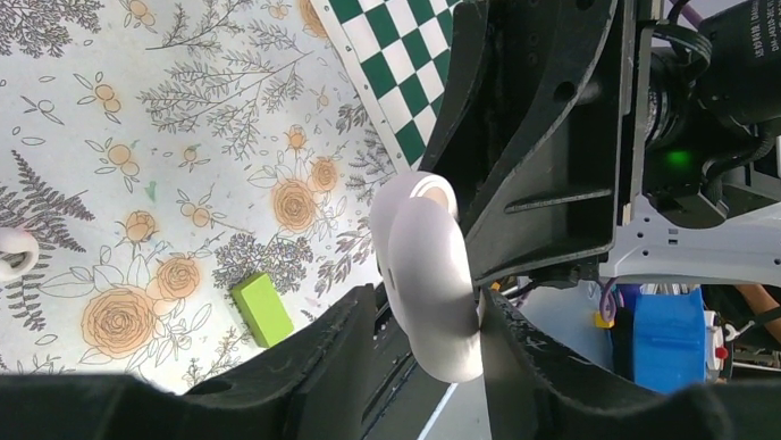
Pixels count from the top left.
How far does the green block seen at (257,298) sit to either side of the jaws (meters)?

0.120 meters left, approximately.

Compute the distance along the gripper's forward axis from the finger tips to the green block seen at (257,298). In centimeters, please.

Estimated 10.4 centimeters.

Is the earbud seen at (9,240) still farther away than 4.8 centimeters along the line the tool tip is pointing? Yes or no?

yes

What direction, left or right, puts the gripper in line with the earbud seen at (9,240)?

Going by the photo, left.

